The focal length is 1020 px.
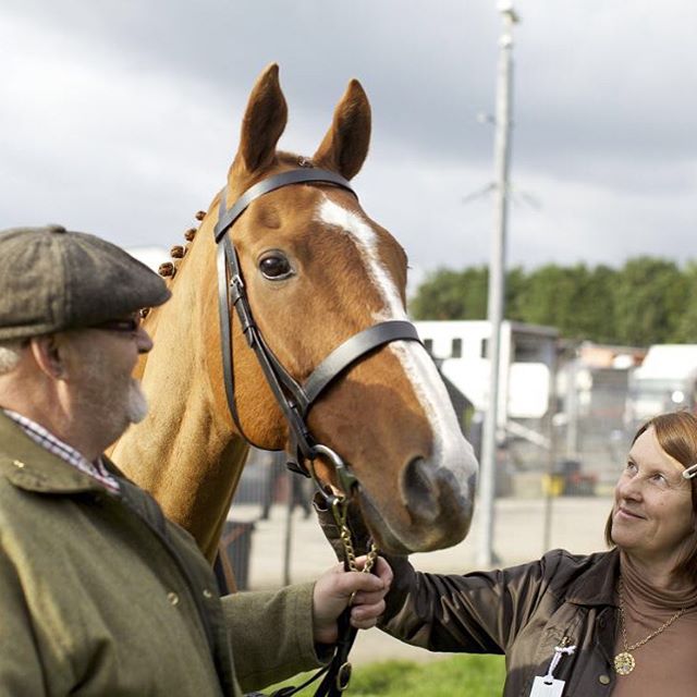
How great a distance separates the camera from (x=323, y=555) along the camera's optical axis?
1120 cm

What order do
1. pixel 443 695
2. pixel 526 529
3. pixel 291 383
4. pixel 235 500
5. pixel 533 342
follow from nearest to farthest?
pixel 291 383
pixel 443 695
pixel 235 500
pixel 526 529
pixel 533 342

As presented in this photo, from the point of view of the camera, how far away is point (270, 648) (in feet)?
7.45

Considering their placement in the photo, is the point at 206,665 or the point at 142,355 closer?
the point at 206,665

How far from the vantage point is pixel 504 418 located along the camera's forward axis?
76.2 ft

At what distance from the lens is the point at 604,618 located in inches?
114

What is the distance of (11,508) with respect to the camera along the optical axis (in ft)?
5.29

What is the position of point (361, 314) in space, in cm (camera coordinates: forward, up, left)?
(249, 8, -3)

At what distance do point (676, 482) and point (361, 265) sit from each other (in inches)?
46.5

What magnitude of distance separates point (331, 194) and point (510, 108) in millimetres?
10696

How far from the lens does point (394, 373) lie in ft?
7.86

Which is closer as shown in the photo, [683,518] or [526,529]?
[683,518]

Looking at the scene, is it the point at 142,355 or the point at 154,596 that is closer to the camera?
the point at 154,596

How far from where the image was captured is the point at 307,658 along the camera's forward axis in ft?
7.50

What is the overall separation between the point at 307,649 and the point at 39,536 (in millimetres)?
870

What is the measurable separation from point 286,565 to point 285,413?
286 inches

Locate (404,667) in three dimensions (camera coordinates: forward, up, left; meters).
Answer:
(7.32, -2.28, -0.40)

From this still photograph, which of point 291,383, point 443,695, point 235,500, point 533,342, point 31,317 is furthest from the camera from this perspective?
point 533,342

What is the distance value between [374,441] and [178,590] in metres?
0.69

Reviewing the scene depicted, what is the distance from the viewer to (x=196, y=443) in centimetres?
288

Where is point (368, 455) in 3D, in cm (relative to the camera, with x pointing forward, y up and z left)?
(237, -25, -5)

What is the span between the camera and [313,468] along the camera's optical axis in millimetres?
2549

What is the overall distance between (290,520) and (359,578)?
7.49 meters
